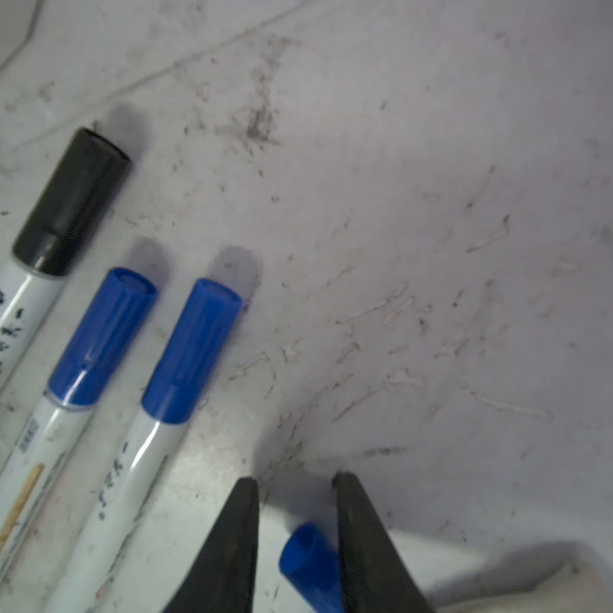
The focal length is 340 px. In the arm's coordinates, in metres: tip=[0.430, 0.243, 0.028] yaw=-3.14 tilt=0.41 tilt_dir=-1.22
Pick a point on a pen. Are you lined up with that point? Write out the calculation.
Pen: at (93, 167)
Going straight down, the gripper lands at: (292, 483)
Gap right in the picture ≈ -0.046 m
Gap up in the picture ≈ 0.081 m
Picture right, in the arm's axes = (cos(yaw), sin(yaw)) = (cos(-3.14), sin(-3.14)) = (-1.000, -0.002)
Picture up, in the arm's axes = (-sin(yaw), cos(yaw)) = (0.002, -1.000)
Move = gap right · picture right + gap up · picture up = -0.046 · (-1.000, -0.002) + 0.081 · (0.002, -1.000) = (0.046, -0.081) m
Target = tip + move = (0.430, 0.243) + (0.046, -0.081) = (0.476, 0.162) m
Length of the move = √(0.046² + (-0.081)²) = 0.093 m
Lined up (within 0.02 m)? 0.093 ≥ 0.02, so no
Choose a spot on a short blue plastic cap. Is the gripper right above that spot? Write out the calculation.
Short blue plastic cap: at (308, 558)
Going straight down, the gripper lands at: (292, 483)
Gap right in the picture ≈ 0.005 m
Gap up in the picture ≈ -0.016 m
Picture right, in the arm's axes = (cos(yaw), sin(yaw)) = (cos(-3.14), sin(-3.14)) = (-1.000, -0.002)
Picture up, in the arm's axes = (-sin(yaw), cos(yaw)) = (0.002, -1.000)
Move = gap right · picture right + gap up · picture up = 0.005 · (-1.000, -0.002) + (-0.016) · (0.002, -1.000) = (-0.005, 0.016) m
Target = tip + move = (0.430, 0.243) + (-0.005, 0.016) = (0.425, 0.259) m
Length of the move = √((-0.005)² + 0.016²) = 0.017 m
Lined up (within 0.02 m)? 0.017 < 0.02, so yes
